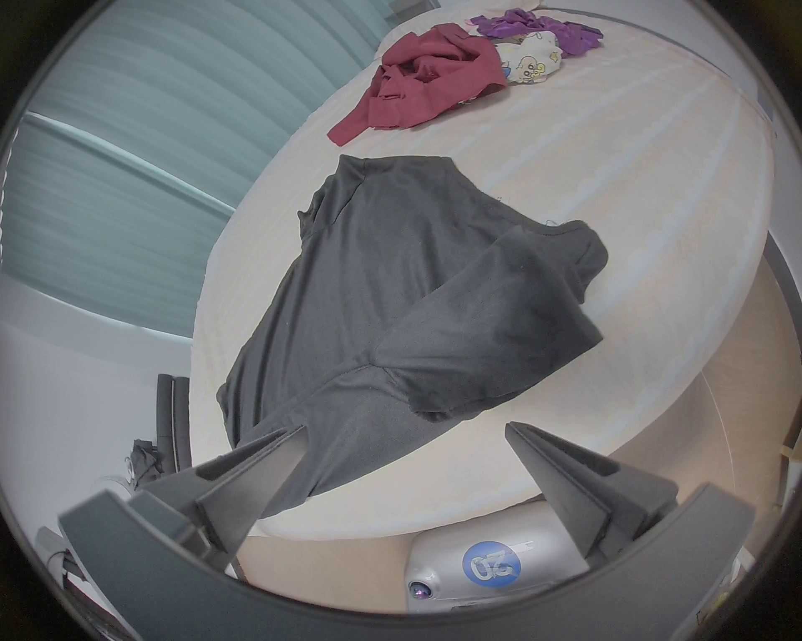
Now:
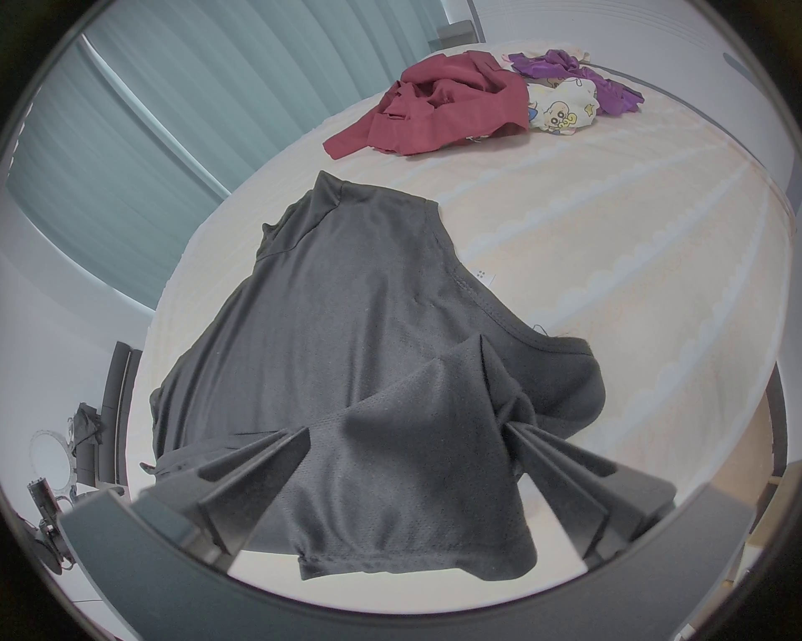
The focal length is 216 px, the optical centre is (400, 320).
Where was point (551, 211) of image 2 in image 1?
[540, 145]
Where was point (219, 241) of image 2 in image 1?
[246, 247]
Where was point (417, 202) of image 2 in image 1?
[434, 160]
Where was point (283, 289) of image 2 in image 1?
[338, 254]
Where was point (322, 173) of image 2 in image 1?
[343, 156]
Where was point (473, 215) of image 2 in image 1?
[481, 161]
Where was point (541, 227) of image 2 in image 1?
[535, 158]
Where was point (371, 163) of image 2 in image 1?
[379, 140]
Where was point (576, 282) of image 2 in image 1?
[569, 190]
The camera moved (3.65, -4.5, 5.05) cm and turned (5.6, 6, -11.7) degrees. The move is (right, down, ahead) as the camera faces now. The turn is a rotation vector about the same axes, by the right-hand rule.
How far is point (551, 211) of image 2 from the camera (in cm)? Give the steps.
Match in image 1: (540, 145)
Lens distortion: too large to triangulate
Depth ≈ 14.9 cm
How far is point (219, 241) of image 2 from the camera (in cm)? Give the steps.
Match in image 1: (246, 247)
Lens distortion: too large to triangulate
Depth ≈ 49.0 cm
